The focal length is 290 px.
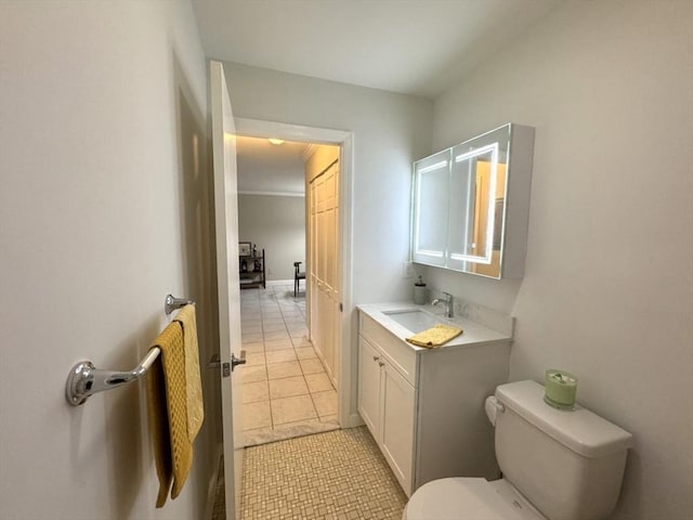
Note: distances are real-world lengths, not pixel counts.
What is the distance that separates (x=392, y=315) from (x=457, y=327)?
1.60ft

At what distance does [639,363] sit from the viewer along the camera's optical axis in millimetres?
1049

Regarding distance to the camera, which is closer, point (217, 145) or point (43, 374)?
point (43, 374)

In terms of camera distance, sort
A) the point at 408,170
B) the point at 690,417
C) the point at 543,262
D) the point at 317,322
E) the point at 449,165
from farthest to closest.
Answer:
the point at 317,322
the point at 408,170
the point at 449,165
the point at 543,262
the point at 690,417

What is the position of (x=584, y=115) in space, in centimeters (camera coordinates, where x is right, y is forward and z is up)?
(98, 122, 60)

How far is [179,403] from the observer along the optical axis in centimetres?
66

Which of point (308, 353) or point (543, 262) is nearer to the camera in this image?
point (543, 262)

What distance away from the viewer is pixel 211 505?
1565 millimetres

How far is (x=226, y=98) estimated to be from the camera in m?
1.26

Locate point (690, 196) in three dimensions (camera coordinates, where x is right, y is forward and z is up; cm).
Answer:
(108, 92, 20)

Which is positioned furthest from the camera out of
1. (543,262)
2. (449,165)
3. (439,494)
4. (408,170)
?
(408,170)

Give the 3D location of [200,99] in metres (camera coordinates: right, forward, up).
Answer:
(-0.78, 1.58, 0.86)

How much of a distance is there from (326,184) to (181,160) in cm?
167

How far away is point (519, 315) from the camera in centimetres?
152

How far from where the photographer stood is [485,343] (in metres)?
1.52

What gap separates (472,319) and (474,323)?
0.11 ft

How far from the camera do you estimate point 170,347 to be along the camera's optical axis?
0.65m

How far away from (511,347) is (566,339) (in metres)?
0.31

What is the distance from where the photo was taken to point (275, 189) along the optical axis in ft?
23.5

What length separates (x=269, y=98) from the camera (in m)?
1.85

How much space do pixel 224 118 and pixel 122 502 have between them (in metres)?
1.17

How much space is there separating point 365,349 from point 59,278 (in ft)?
5.94
